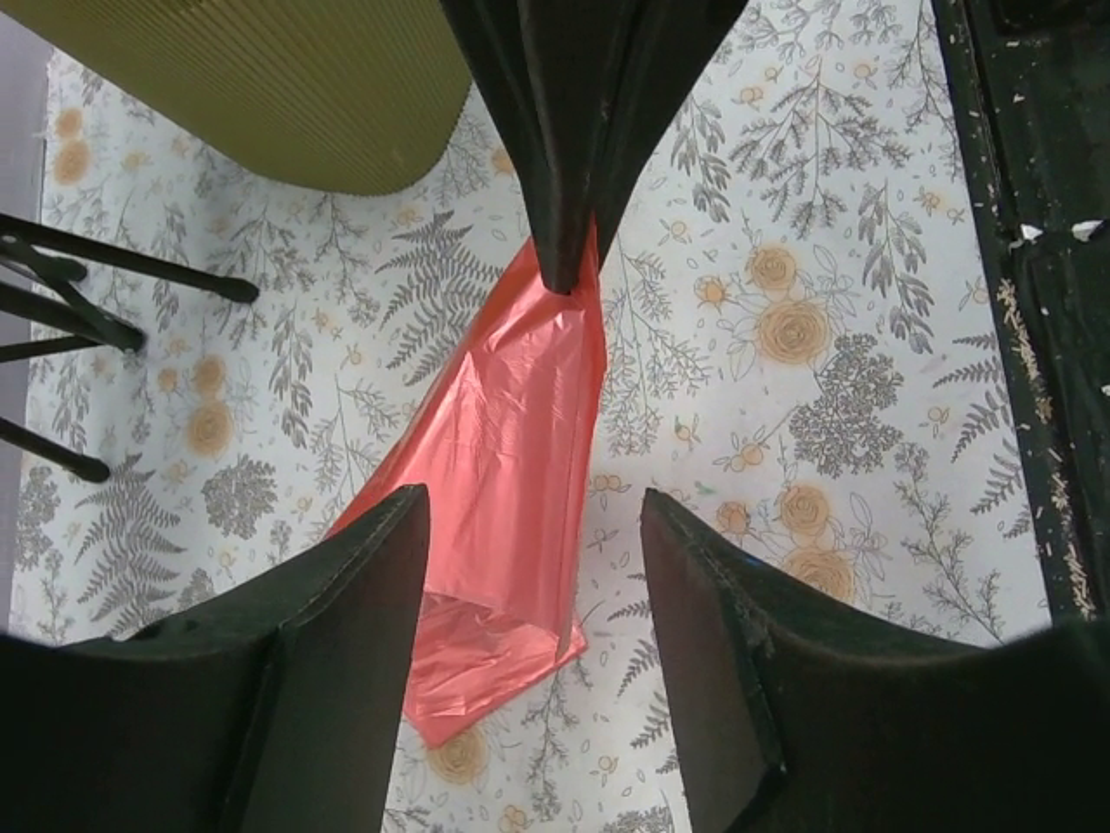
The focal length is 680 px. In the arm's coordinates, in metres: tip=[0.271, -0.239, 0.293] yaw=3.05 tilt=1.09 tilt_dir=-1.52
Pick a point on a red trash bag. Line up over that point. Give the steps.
Red trash bag: at (498, 438)
Spot straight below the gripper: (563, 512)
Error right in the image ≈ -0.019 m
Error up in the image ≈ 0.019 m
Image right, in the arm's axes = (cos(yaw), sin(yaw)) = (cos(3.05), sin(3.05)) = (-0.996, 0.091)
Image up, in the arm's axes = (-sin(yaw), cos(yaw)) = (-0.091, -0.996)
Move = error right · image right + error up · image up = -0.019 · (-0.996, 0.091) + 0.019 · (-0.091, -0.996) = (0.017, -0.021) m
New position = tip + move = (0.271, -0.239) + (0.017, -0.021) = (0.288, -0.260) m
Distance to move = √(0.017² + (-0.021)²) = 0.027 m
Already lined up (within 0.02 m)? 0.027 ≥ 0.02, so no
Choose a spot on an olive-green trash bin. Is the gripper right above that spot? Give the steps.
Olive-green trash bin: at (325, 94)
Spot straight below the gripper: (563, 512)
Error right in the image ≈ -0.169 m
Error up in the image ≈ 0.245 m
Image right, in the arm's axes = (cos(yaw), sin(yaw)) = (cos(3.05), sin(3.05)) = (-0.996, 0.091)
Image up, in the arm's axes = (-sin(yaw), cos(yaw)) = (-0.091, -0.996)
Move = error right · image right + error up · image up = -0.169 · (-0.996, 0.091) + 0.245 · (-0.091, -0.996) = (0.146, -0.259) m
New position = tip + move = (0.271, -0.239) + (0.146, -0.259) = (0.417, -0.498) m
Distance to move = √(0.146² + (-0.259)²) = 0.297 m
Lined up (within 0.02 m)? 0.297 ≥ 0.02, so no
